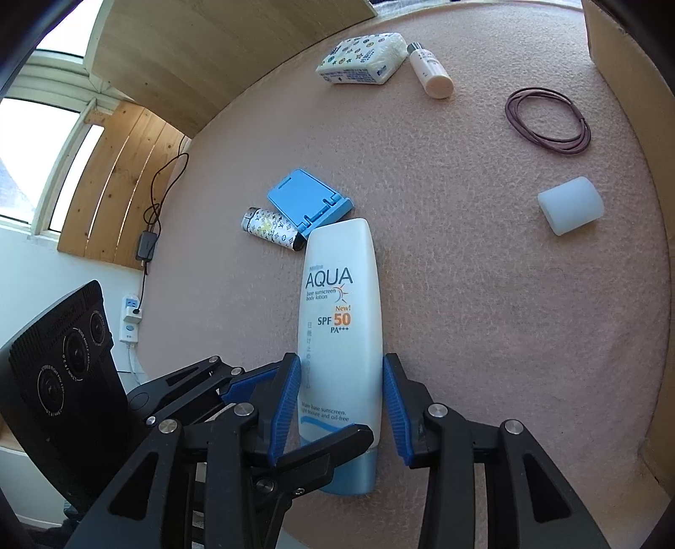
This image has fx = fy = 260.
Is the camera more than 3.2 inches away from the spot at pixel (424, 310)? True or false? true
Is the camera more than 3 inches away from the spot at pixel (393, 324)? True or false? true
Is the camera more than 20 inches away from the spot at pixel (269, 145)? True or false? false
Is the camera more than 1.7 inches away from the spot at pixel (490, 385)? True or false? true
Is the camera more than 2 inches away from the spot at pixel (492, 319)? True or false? true
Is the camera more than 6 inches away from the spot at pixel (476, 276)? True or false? false
